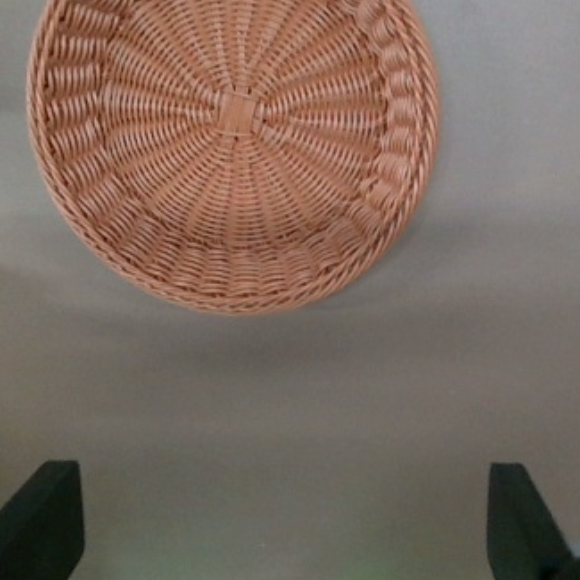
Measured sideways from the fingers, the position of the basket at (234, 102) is 7 cm left.
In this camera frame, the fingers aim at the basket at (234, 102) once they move up.
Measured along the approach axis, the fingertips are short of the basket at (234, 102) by 39 cm.
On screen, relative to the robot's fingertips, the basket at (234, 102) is higher.
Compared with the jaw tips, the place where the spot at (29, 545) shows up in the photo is lower.
